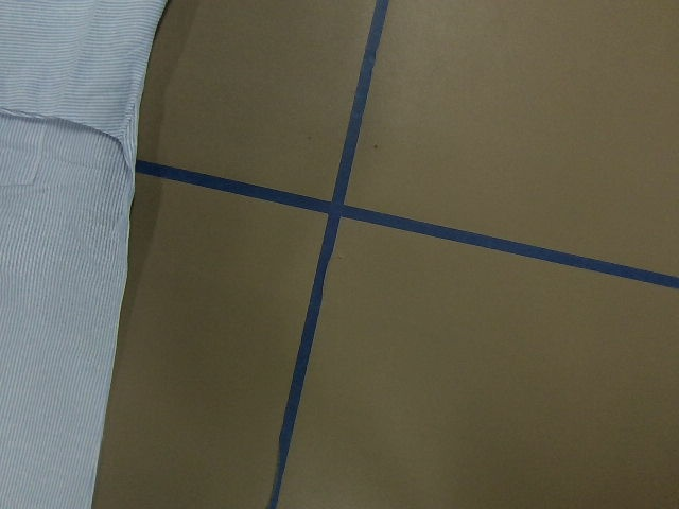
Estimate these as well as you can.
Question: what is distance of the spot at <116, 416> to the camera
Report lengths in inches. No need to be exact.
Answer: The depth is 15 inches.

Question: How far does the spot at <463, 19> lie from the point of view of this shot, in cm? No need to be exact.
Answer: Estimated at 41 centimetres.

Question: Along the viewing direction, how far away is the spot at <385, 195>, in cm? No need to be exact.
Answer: About 40 centimetres from the camera.

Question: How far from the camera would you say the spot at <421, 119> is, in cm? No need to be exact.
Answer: Estimated at 40 centimetres.

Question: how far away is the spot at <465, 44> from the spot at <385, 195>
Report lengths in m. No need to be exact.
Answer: About 0.14 metres.

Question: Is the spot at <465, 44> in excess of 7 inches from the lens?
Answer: Yes

